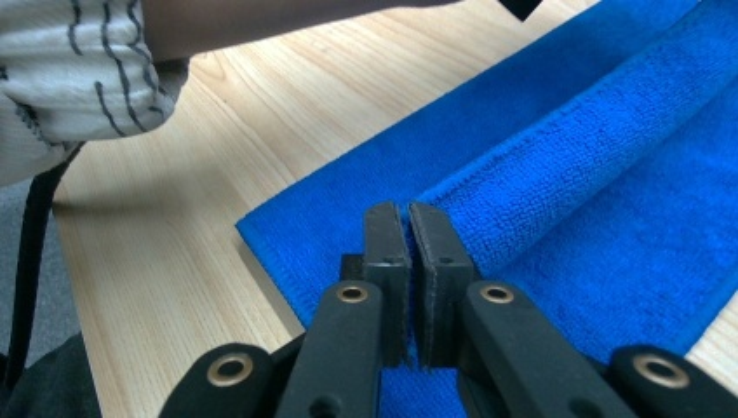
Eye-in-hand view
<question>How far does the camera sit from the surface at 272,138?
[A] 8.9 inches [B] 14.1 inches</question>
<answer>[A] 8.9 inches</answer>
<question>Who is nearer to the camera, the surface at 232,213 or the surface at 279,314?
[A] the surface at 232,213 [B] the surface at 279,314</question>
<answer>[B] the surface at 279,314</answer>
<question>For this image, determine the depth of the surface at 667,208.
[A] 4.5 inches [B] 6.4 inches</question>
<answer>[B] 6.4 inches</answer>
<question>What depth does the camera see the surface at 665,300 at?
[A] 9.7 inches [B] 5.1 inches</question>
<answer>[B] 5.1 inches</answer>
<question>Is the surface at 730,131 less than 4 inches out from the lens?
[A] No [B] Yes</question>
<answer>[A] No</answer>
